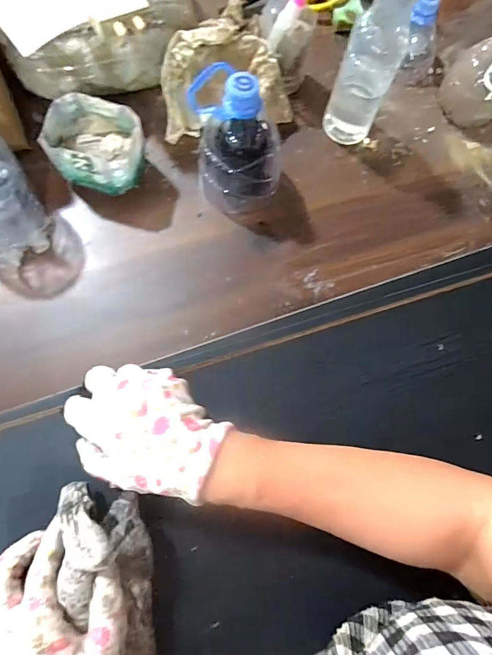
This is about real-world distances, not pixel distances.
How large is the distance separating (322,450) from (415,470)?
0.071 meters

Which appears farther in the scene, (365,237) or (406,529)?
(365,237)

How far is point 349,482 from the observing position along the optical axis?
0.295 m

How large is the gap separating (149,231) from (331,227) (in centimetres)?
23.0

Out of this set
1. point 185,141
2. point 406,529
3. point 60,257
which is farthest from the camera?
point 185,141

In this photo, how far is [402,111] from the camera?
56.2 centimetres

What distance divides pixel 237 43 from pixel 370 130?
208 mm

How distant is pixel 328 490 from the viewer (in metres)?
0.294

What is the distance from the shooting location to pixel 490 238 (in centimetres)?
52.5

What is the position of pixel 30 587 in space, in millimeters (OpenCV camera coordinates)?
(-153, 185, 275)

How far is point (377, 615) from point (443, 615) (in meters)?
0.082

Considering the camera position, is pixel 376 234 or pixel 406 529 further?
pixel 376 234

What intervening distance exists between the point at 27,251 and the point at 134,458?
32.0cm

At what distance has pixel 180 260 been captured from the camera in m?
0.492

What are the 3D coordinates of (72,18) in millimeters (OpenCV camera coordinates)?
(-182, -326, 437)

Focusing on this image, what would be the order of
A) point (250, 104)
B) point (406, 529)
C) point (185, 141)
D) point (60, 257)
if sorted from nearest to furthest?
point (406, 529) < point (250, 104) < point (60, 257) < point (185, 141)

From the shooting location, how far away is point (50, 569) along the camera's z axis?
0.281 m

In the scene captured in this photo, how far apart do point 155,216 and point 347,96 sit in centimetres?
28.2

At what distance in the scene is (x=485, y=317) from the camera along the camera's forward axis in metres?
0.416

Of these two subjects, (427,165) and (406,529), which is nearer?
(406,529)

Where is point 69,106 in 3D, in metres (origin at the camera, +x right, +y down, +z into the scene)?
(-0.198, -0.247, 0.461)

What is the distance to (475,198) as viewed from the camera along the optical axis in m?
0.541

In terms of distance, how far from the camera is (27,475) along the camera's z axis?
1.583ft
